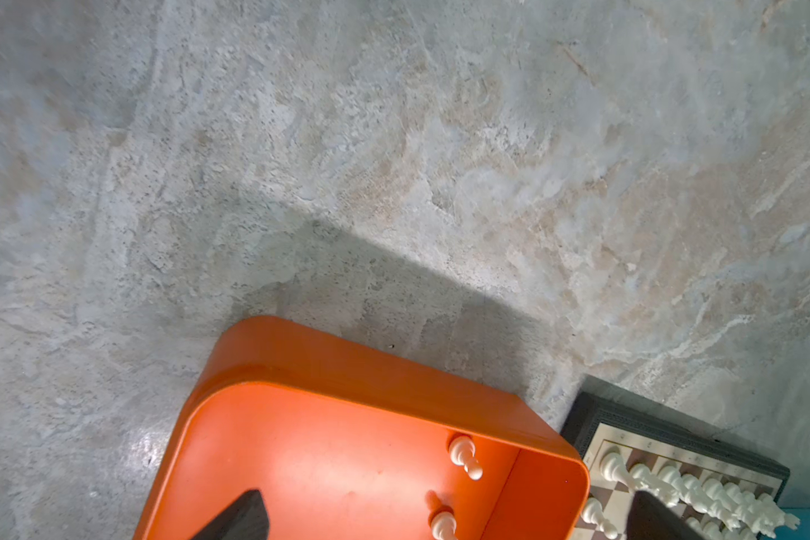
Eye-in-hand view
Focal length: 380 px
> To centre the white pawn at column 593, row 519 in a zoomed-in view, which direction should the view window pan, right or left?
right
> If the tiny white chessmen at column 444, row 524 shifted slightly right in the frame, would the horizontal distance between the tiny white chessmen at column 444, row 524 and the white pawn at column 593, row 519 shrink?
yes
